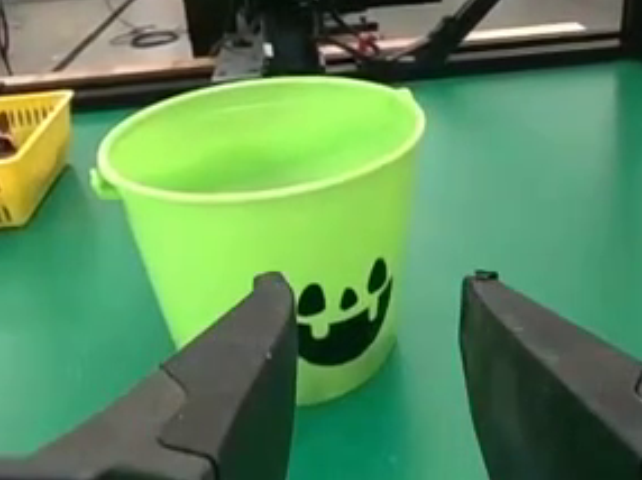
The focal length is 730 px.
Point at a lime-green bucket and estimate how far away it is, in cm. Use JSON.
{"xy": [254, 171], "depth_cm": 41.1}
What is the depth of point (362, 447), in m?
0.31
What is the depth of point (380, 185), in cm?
29.6
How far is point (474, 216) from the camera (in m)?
0.47
